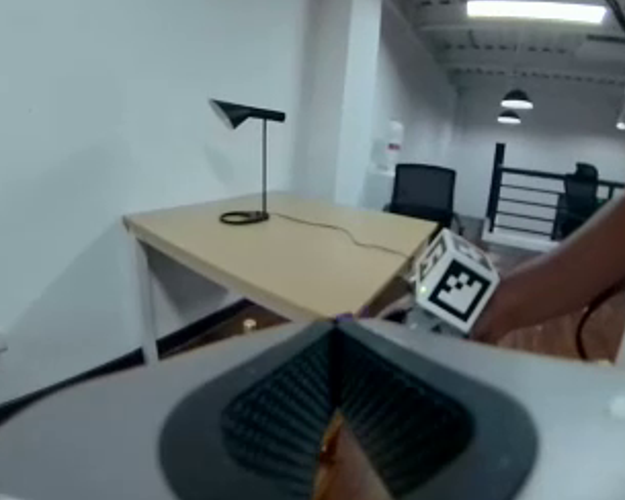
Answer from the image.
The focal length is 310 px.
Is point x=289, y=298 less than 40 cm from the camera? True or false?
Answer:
false
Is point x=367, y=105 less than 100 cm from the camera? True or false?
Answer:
false
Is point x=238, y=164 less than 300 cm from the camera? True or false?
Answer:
true
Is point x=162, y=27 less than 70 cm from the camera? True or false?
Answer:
false
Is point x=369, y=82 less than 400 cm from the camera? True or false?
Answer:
true
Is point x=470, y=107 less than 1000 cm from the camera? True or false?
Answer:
true
